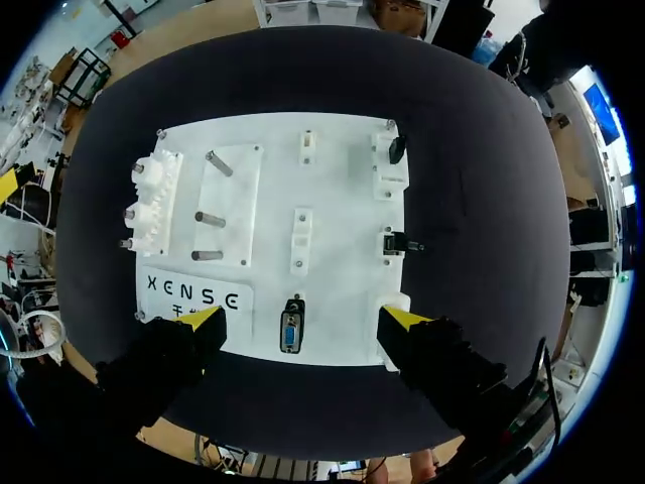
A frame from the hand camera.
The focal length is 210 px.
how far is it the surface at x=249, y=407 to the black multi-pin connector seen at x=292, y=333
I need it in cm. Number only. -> 15.6
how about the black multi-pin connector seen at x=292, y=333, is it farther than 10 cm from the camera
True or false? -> true
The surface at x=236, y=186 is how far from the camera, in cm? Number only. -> 19.1
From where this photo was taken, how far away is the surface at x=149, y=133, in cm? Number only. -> 21.9
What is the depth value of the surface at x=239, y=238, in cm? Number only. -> 18.8
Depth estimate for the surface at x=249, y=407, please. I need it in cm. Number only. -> 18.5
